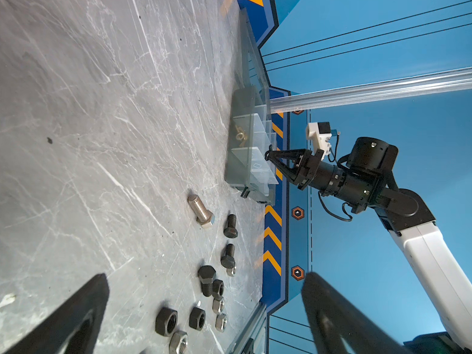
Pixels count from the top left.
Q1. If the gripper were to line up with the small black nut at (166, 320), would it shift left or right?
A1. left

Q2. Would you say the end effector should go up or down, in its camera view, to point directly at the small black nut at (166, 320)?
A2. Down, as the camera sees it.

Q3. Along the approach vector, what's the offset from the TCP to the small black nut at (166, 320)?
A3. I'd say 6.7 centimetres.

